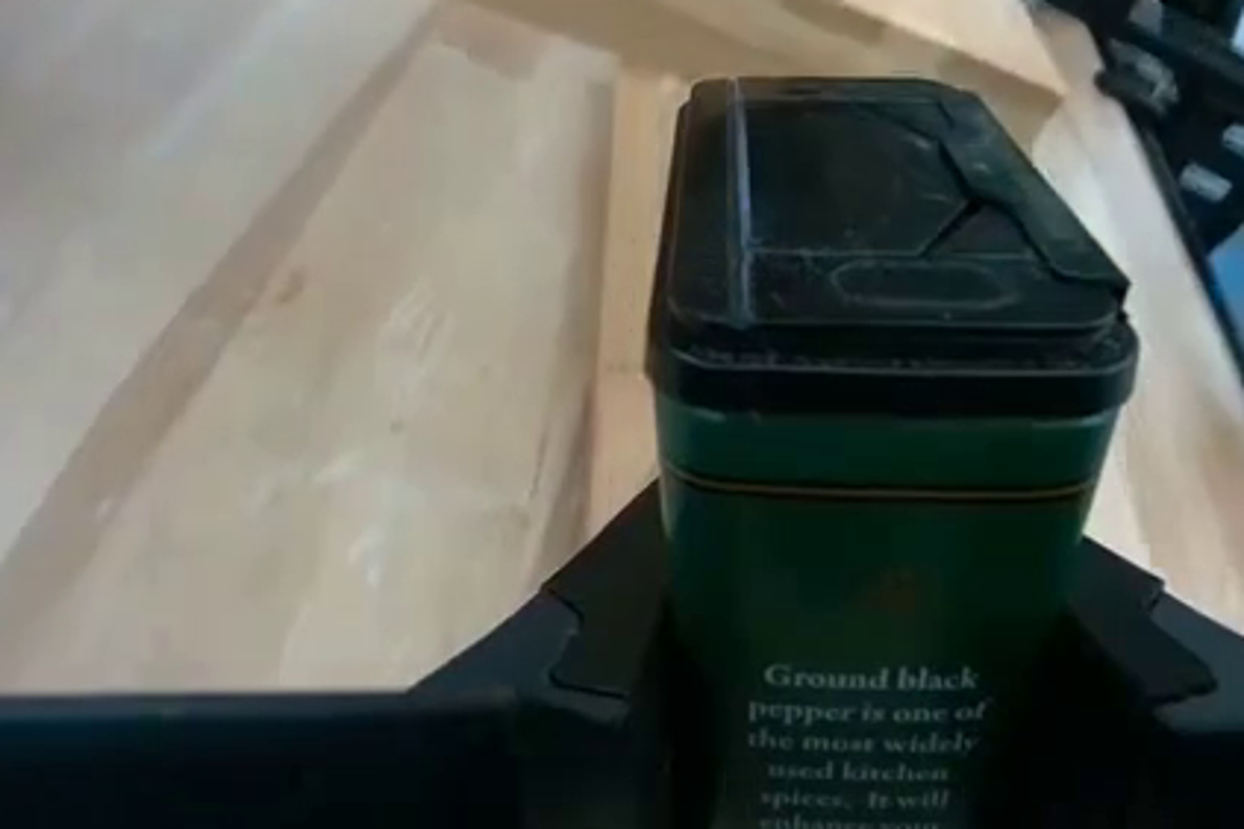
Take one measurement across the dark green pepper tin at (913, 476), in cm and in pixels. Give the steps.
Physical size ≈ 2.9 cm
Endpoints: (663, 476), (1095, 476)
Apparent size = 1095 - 663 = 432 px
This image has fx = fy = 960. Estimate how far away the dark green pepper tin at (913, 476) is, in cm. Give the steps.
Distance from the camera = focal length * physical size / apparent size = 960 * 2.9 / 432 = 6.4 cm
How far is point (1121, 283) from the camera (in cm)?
6.6
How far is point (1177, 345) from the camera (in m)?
0.48
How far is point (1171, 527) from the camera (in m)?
0.38
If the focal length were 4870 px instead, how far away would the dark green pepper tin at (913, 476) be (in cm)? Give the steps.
Distance from the camera = focal length * physical size / apparent size = 4870 * 2.9 / 432 = 32.7 cm
